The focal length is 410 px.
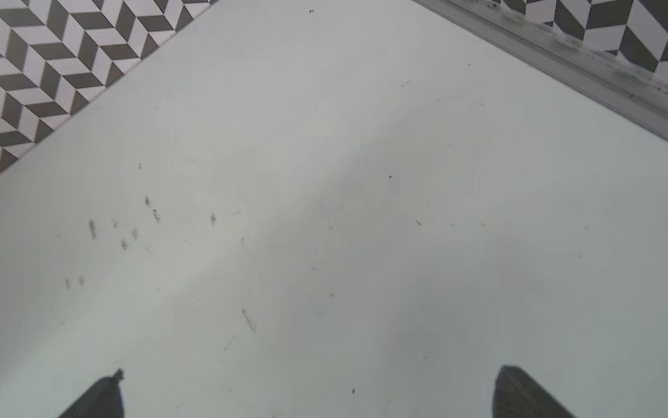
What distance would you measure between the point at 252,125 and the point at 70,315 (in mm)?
187

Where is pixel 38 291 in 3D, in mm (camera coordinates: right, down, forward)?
(-229, 61, 294)

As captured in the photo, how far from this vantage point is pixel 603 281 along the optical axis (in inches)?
8.55

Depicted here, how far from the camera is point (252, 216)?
10.96 inches

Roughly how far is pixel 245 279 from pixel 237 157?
0.094 m

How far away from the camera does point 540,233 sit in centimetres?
23.3

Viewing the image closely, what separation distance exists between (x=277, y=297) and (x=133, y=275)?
0.368 ft

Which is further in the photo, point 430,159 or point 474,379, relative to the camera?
point 430,159

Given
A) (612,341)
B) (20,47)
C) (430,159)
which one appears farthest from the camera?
(20,47)

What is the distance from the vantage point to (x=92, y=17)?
15.10 inches

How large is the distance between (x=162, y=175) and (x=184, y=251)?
7.5cm

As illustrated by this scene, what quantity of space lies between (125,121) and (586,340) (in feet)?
1.221

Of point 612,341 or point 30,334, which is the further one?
point 30,334

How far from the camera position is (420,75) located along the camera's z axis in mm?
302

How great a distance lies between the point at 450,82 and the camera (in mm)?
293

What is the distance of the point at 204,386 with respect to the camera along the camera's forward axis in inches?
9.22

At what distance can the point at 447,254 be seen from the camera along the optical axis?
238 millimetres

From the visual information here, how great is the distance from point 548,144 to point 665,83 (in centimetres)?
10.2

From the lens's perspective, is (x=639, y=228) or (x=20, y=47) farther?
(x=20, y=47)

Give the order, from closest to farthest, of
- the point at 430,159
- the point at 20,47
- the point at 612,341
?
the point at 612,341, the point at 430,159, the point at 20,47

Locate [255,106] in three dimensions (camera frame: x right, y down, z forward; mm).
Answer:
(-66, -81, 330)

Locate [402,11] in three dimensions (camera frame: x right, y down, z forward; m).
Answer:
(0.055, -0.154, 0.337)

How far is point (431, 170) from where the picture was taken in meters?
0.265
